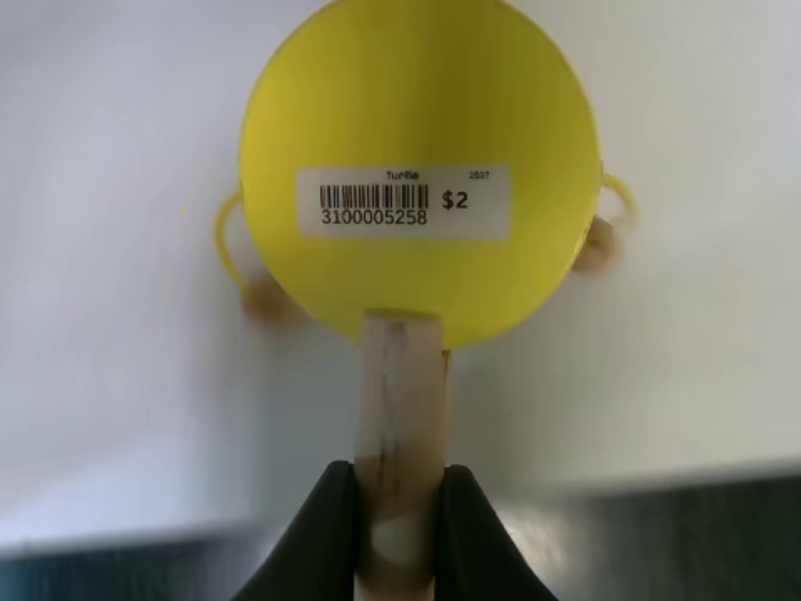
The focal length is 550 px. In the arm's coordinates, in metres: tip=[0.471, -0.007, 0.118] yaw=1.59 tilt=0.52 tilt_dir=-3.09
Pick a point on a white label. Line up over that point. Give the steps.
White label: pixel (404, 199)
Going straight down, the gripper lands at: (399, 473)
Offset right in the image ~ 0.000 m
Offset up in the image ~ 0.046 m
Image right, in the arm's axes = (cos(yaw), sin(yaw)) = (cos(1.59), sin(1.59)) = (-0.019, 1.000)
Image up, in the arm's axes = (-sin(yaw), cos(yaw)) = (-1.000, -0.019)
Move = offset right * image right + offset up * image up = 0.000 * (-0.019, 1.000) + 0.046 * (-1.000, -0.019) = (-0.046, -0.001) m
Target = tip + move = (0.471, -0.007) + (-0.046, -0.001) = (0.425, -0.008) m
Length of the move = sqrt((-0.046)**2 + (-0.001)**2) = 0.046 m
Already lined up (within 0.02 m)? 0.046 >= 0.02, so no
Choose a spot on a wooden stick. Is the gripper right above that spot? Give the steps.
Wooden stick: pixel (404, 416)
Going straight down, the gripper lands at: (399, 473)
Offset right in the image ~ 0.001 m
Offset up in the image ~ 0.013 m
Image right, in the arm's axes = (cos(yaw), sin(yaw)) = (cos(1.59), sin(1.59)) = (-0.019, 1.000)
Image up, in the arm's axes = (-sin(yaw), cos(yaw)) = (-1.000, -0.019)
Move = offset right * image right + offset up * image up = 0.001 * (-0.019, 1.000) + 0.013 * (-1.000, -0.019) = (-0.013, 0.001) m
Target = tip + move = (0.471, -0.007) + (-0.013, 0.001) = (0.458, -0.006) m
Length of the move = sqrt((-0.013)**2 + 0.001**2) = 0.013 m
Lined up (within 0.02 m)? 0.013 < 0.02, so yes
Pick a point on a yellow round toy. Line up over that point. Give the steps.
Yellow round toy: pixel (418, 167)
Going straight down, the gripper lands at: (399, 473)
Offset right in the image ~ 0.002 m
Offset up in the image ~ 0.051 m
Image right, in the arm's axes = (cos(yaw), sin(yaw)) = (cos(1.59), sin(1.59)) = (-0.019, 1.000)
Image up, in the arm's axes = (-sin(yaw), cos(yaw)) = (-1.000, -0.019)
Move = offset right * image right + offset up * image up = 0.002 * (-0.019, 1.000) + 0.051 * (-1.000, -0.019) = (-0.051, 0.001) m
Target = tip + move = (0.471, -0.007) + (-0.051, 0.001) = (0.420, -0.006) m
Length of the move = sqrt((-0.051)**2 + 0.001**2) = 0.051 m
Already lined up (within 0.02 m)? 0.051 >= 0.02, so no
